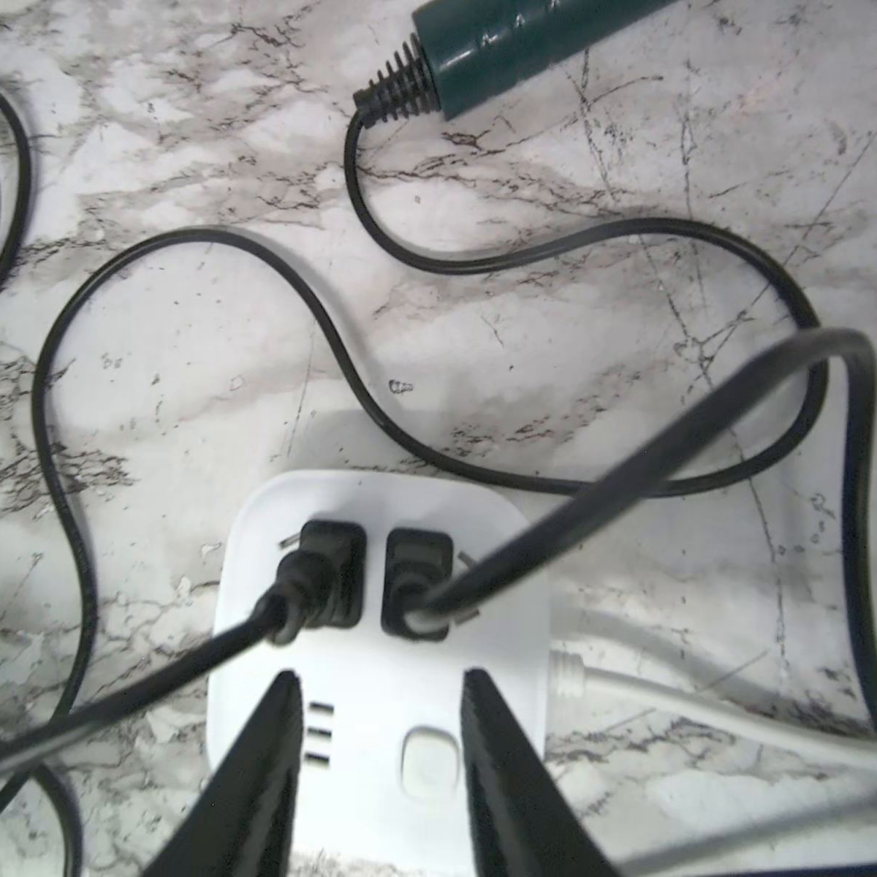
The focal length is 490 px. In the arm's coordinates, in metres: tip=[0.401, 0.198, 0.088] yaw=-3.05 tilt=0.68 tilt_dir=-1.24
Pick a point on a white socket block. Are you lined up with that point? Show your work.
White socket block: at (383, 500)
Where the gripper would land if lowered vertically: (416, 653)
Offset right in the image ≈ -0.009 m
Offset up in the image ≈ 0.039 m
Image right, in the arm's axes = (cos(yaw), sin(yaw)) = (cos(-3.05), sin(-3.05)) = (-0.996, -0.091)
Image up, in the arm's axes = (-sin(yaw), cos(yaw)) = (0.091, -0.996)
Move = offset right · image right + offset up · image up = -0.009 · (-0.996, -0.091) + 0.039 · (0.091, -0.996) = (0.013, -0.038) m
Goal = tip + move = (0.401, 0.198) + (0.013, -0.038) = (0.414, 0.160) m
Length of the move = √(0.013² + (-0.038)²) = 0.040 m
Lined up (within 0.02 m)? 0.040 ≥ 0.02, so no
